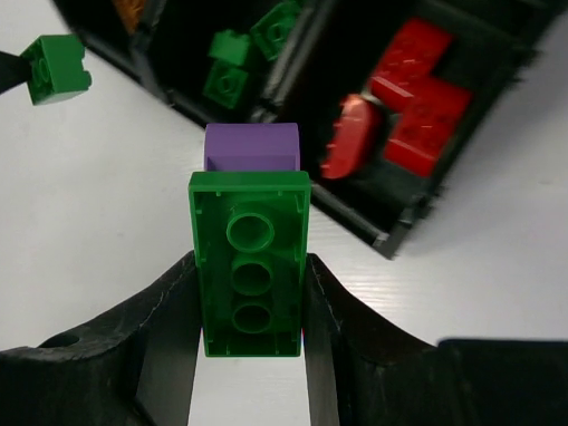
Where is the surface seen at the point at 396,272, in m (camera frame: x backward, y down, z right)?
(-0.346, 0.047, 0.088)

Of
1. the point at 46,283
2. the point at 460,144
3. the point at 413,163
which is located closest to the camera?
the point at 460,144

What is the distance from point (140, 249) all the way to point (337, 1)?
30.6 centimetres

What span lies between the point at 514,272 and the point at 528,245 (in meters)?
0.021

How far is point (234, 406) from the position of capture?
0.419 meters

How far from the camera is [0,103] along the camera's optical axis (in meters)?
0.515

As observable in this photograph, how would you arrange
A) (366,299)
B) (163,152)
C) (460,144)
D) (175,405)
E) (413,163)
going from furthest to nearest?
1. (163,152)
2. (366,299)
3. (413,163)
4. (460,144)
5. (175,405)

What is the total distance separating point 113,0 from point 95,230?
23.3 centimetres

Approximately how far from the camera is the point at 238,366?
41.3 centimetres

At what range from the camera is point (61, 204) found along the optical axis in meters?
0.487

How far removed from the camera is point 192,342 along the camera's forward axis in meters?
0.121

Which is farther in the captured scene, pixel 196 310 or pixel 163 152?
pixel 163 152

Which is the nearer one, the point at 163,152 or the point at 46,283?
the point at 163,152

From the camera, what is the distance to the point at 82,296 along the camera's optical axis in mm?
489

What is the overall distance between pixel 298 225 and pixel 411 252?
234 millimetres

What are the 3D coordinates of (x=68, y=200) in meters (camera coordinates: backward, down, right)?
(-0.482, -0.014, -0.242)

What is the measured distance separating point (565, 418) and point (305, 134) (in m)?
0.322

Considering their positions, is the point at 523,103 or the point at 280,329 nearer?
the point at 280,329

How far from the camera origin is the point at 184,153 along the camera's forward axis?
1.357ft

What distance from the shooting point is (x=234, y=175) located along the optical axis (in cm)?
12.0

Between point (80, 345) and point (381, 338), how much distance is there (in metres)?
0.051

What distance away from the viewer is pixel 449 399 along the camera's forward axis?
3.5cm

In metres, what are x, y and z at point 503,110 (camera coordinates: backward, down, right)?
(-0.306, -0.071, 0.152)
